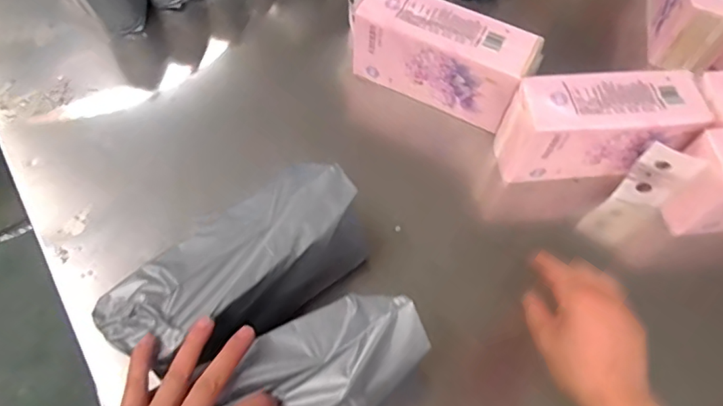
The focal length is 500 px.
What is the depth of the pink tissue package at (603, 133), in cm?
67.3
